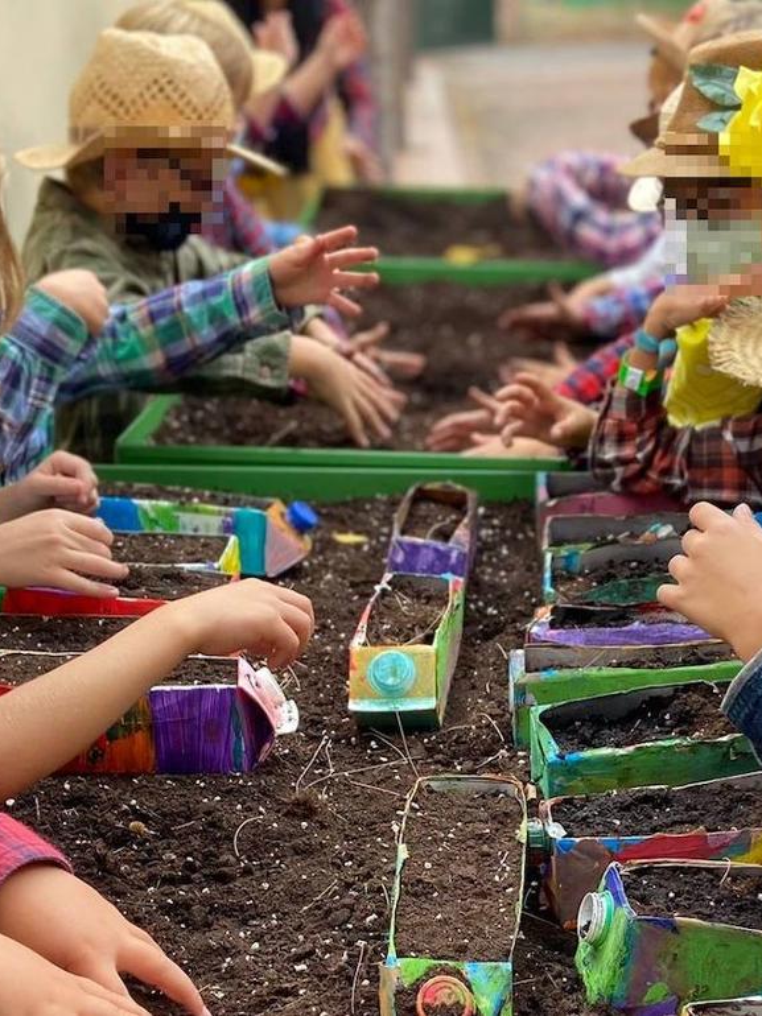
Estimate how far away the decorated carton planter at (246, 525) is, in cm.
270.3
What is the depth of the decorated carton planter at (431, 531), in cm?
278.1
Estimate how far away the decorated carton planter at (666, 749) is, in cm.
192.1
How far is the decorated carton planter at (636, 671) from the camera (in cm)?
210.4
